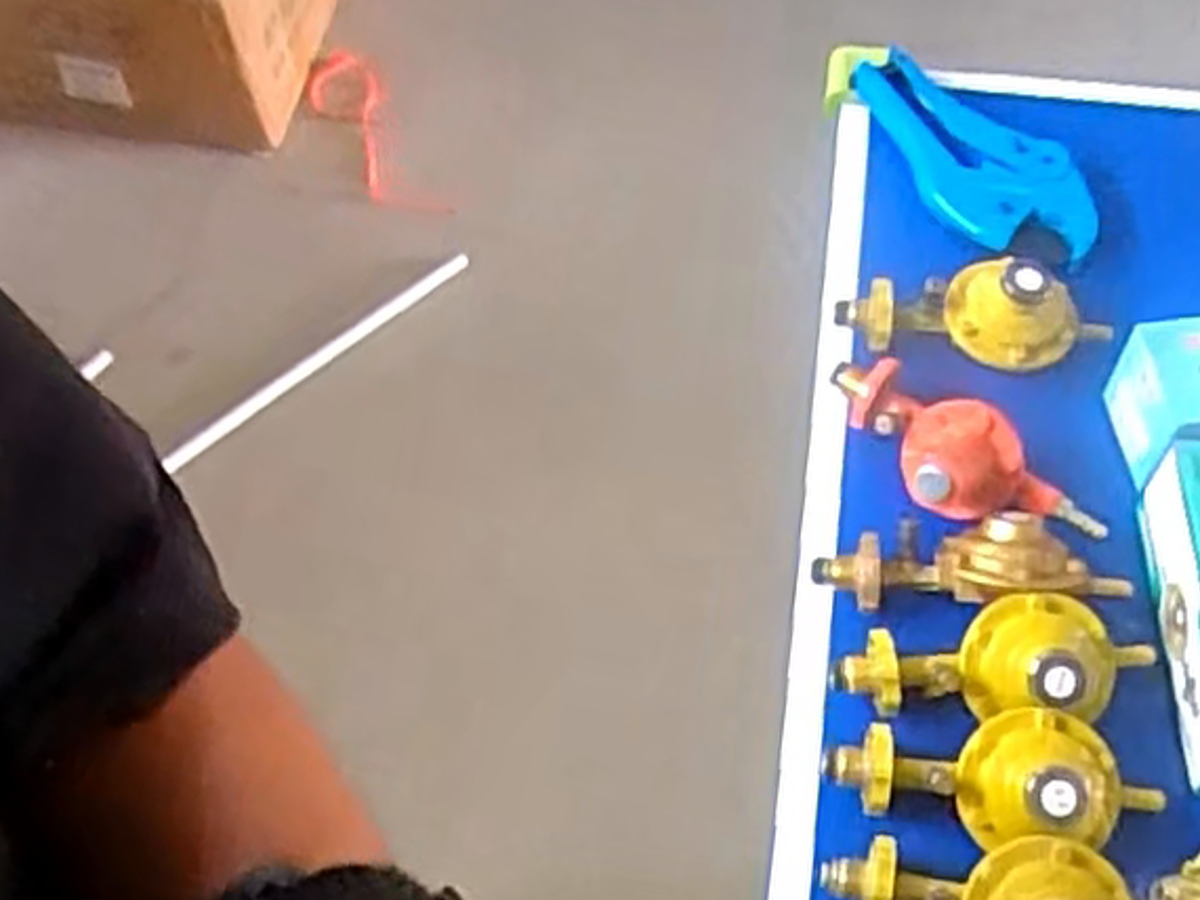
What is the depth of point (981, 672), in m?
0.711
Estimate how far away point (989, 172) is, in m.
0.934
